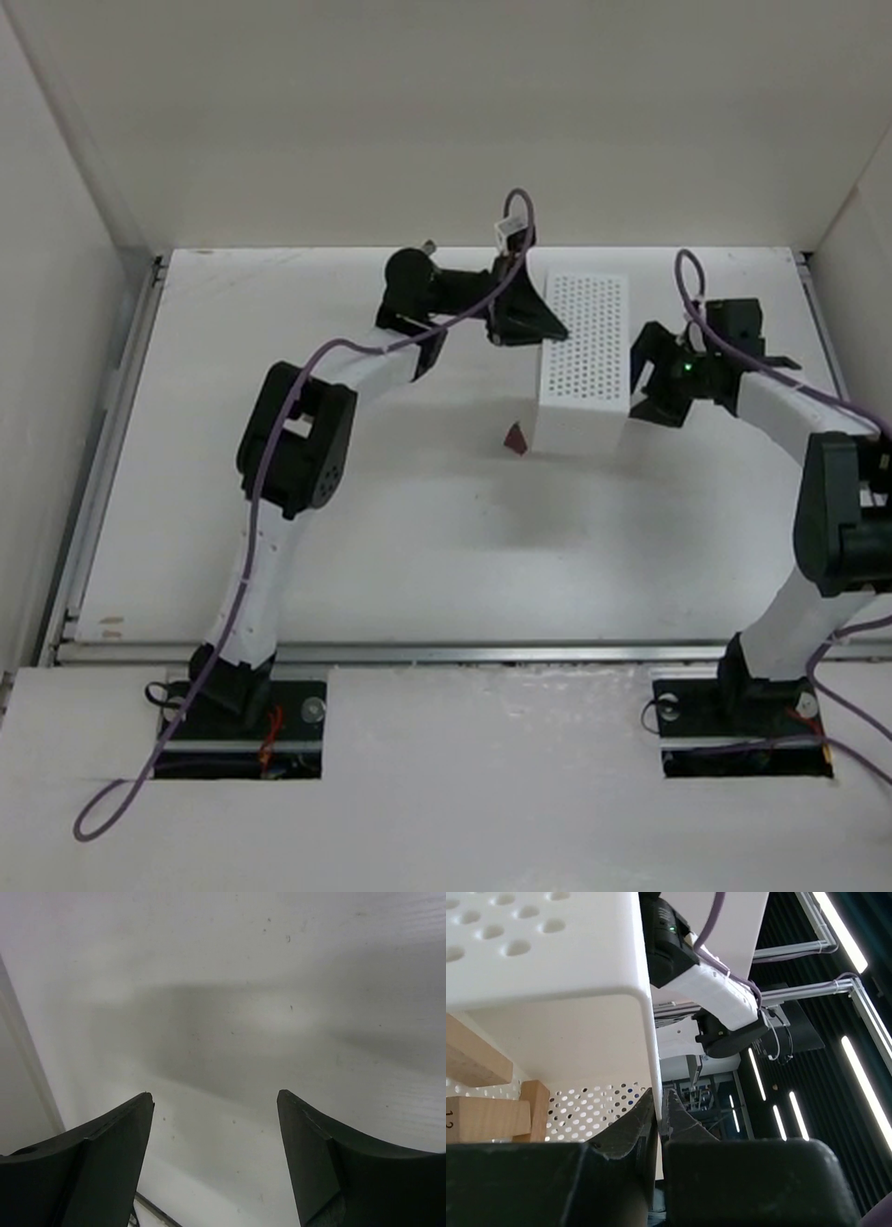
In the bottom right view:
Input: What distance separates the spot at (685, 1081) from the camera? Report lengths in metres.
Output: 6.223 metres
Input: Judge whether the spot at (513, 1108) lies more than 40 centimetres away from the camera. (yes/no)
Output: no
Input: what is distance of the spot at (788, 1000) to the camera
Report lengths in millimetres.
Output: 1023 millimetres
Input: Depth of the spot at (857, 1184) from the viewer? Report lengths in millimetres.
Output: 2942 millimetres
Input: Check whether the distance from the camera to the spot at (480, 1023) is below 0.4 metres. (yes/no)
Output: yes
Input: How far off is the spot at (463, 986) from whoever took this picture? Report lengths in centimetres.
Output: 6.4 centimetres
